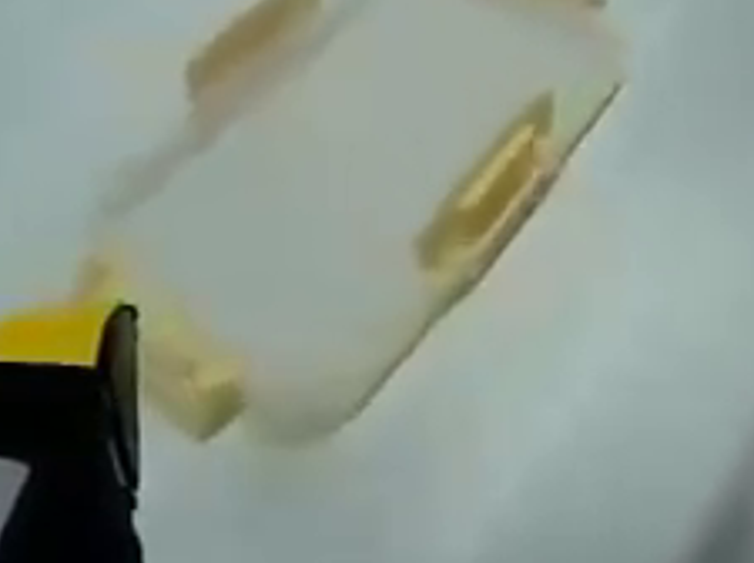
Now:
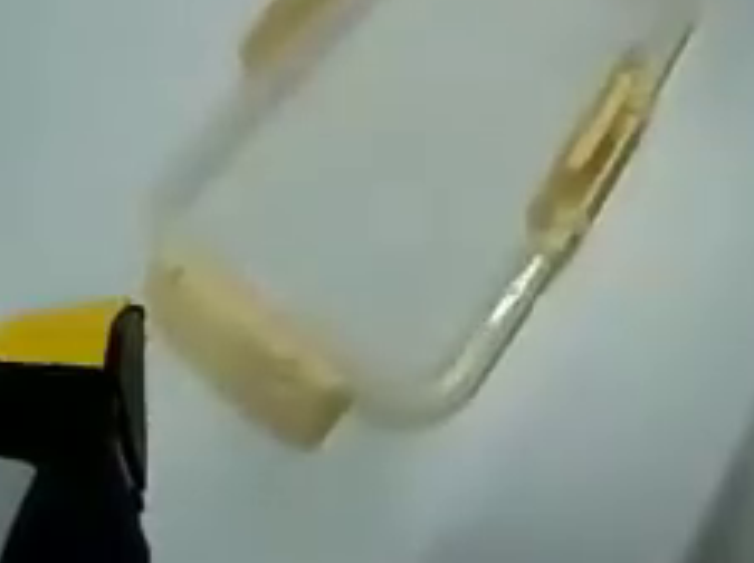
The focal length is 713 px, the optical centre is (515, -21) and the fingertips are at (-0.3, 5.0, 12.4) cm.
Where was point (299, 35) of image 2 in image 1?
[242, 69]
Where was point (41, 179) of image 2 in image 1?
[2, 182]
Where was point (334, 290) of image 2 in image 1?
[246, 303]
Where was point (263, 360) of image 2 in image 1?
[175, 359]
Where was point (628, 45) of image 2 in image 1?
[535, 100]
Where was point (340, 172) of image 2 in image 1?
[265, 197]
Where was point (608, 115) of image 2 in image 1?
[501, 164]
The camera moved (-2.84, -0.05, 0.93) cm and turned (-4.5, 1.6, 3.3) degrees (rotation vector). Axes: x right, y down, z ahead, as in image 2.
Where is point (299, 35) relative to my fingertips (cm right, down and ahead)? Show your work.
In image 1: (242, 69)
Lens distortion: too large to triangulate
Depth by eye ≈ 21.4 cm
Right of the camera ≈ -6.7 cm
Down from the camera ≈ 1.7 cm
Offset = (right, down, depth) − fingertips = (-6.7, 1.7, 21.4) − (-0.3, 5.0, 12.4) = (-6.4, -3.3, 9.0) cm
Would the fingertips close on that exact spot? no
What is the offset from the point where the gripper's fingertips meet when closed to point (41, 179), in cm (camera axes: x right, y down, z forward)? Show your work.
In image 1: (2, 182)
Lens distortion: too large to triangulate
Depth by eye ≈ 19.2 cm
Right of the camera ≈ -15.8 cm
Down from the camera ≈ 6.7 cm
Offset = (right, down, depth) − fingertips = (-15.8, 6.7, 19.2) − (-0.3, 5.0, 12.4) = (-15.5, 1.7, 6.8) cm
Would the fingertips close on that exact spot? no
